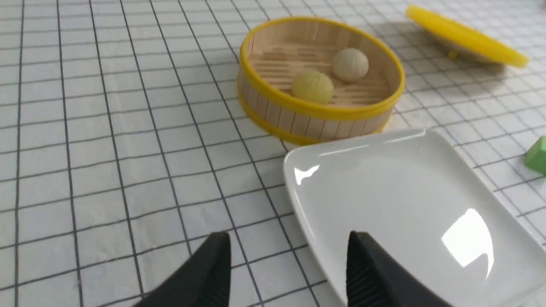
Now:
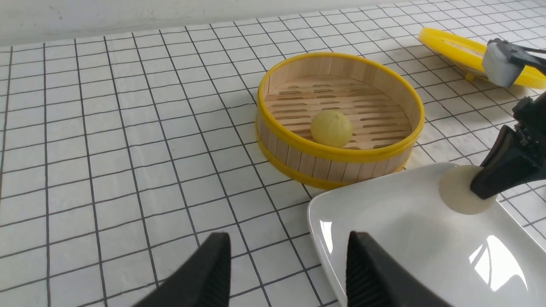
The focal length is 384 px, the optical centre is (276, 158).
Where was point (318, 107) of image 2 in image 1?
[301, 69]
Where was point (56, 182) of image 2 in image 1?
[29, 121]
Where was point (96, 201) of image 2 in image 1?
[70, 141]
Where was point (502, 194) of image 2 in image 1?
[475, 162]
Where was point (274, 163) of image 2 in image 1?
[253, 119]
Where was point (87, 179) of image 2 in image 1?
[61, 120]
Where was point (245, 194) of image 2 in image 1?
[222, 145]
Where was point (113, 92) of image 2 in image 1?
[93, 41]
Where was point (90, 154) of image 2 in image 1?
[66, 97]
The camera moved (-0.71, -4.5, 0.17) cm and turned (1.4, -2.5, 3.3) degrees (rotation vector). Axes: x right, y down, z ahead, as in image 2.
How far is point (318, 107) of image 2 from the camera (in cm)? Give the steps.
In image 1: (301, 69)
Lens distortion: small
With the camera's turn undone = (301, 69) rotated by (-1.4, 2.5, -3.3) degrees = (313, 77)
Parallax in y = 77 - 107 = -30 px
Pixels from centre = 77 - 158 = -81 px
Depth = (focal length * move down - pixels from centre * move ahead) / parallax = (384 * (-4.5) - (-81) * 0.17) / (-30) = (-1728 - (-13.77)) / (-30) = -1714.23 / (-30) = 57.1 cm
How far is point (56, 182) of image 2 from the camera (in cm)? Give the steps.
In image 1: (29, 121)
Lens distortion: small
With the camera's turn undone = (29, 121) rotated by (-1.4, 2.5, -3.3) degrees = (51, 145)
Parallax in y = 145 - 182 = -37 px
Pixels from centre = 145 - 158 = -13 px
Depth = (focal length * move down - pixels from centre * move ahead) / parallax = (384 * (-4.5) - (-13) * 0.17) / (-37) = (-1728 - (-2.21)) / (-37) = -1725.79 / (-37) = 46.6 cm
